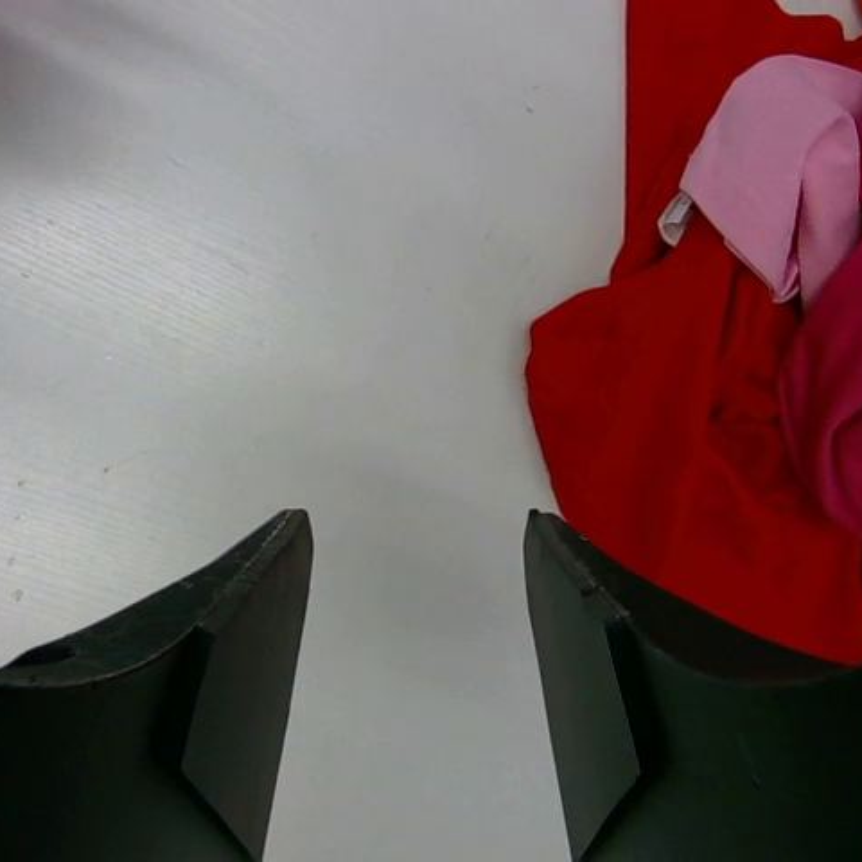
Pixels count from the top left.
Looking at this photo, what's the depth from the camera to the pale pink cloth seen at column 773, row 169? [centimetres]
30 cm

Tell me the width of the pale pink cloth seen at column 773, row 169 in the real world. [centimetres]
8 cm

